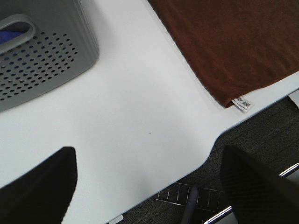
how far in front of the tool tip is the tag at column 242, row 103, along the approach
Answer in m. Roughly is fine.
~0.22 m
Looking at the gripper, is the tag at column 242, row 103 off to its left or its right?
Right
